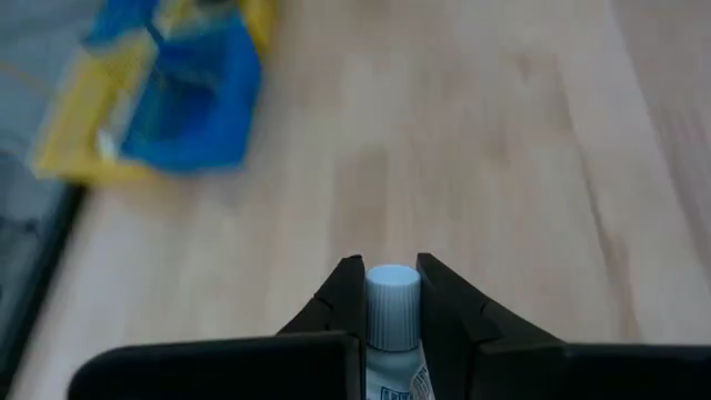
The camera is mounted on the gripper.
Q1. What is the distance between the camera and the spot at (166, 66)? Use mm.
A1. 382

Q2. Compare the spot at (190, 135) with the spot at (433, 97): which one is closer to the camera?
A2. spot at (433, 97)

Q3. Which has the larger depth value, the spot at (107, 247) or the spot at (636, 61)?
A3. spot at (107, 247)

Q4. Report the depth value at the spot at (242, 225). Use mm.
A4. 313

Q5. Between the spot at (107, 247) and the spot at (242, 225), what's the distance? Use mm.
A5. 156

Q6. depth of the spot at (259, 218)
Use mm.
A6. 310

